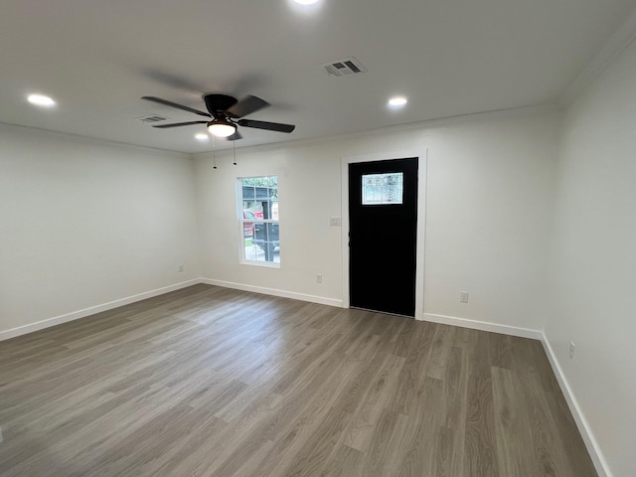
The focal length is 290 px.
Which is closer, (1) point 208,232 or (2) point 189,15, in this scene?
(2) point 189,15

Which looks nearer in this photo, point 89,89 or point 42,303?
point 89,89

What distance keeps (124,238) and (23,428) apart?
117 inches

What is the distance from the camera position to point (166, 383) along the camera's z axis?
8.23 feet

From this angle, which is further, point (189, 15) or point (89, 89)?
point (89, 89)

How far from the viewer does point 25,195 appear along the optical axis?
3.50 meters

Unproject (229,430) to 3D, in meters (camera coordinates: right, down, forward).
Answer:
(-0.60, 1.29, 1.96)

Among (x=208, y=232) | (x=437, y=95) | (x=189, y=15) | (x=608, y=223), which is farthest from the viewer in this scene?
(x=208, y=232)

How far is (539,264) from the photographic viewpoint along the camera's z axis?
3.07 metres

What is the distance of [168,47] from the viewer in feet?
5.66

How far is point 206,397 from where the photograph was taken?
232 cm

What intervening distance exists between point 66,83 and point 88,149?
2.22m

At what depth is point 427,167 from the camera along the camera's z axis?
3498mm

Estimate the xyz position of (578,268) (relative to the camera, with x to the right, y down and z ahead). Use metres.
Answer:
(1.92, 0.22, 2.15)

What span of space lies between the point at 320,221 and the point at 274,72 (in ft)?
8.01

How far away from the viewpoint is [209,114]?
2.56 metres

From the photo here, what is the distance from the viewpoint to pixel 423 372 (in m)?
2.60

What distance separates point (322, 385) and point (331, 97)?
2478 millimetres

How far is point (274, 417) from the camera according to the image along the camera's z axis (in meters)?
2.07

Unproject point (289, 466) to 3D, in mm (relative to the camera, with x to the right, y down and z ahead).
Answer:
(-164, 1318, 1687)

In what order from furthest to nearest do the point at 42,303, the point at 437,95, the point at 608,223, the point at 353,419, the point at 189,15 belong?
the point at 42,303 > the point at 437,95 > the point at 353,419 > the point at 608,223 > the point at 189,15

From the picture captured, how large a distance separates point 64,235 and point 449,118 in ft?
16.5

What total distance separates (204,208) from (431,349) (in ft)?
14.8
